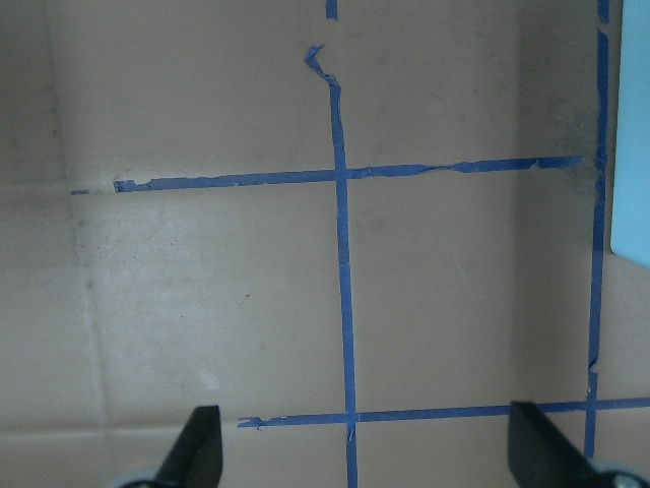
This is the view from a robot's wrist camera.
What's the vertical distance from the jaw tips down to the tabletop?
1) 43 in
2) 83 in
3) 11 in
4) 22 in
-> 3
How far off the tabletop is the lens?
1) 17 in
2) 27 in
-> 1
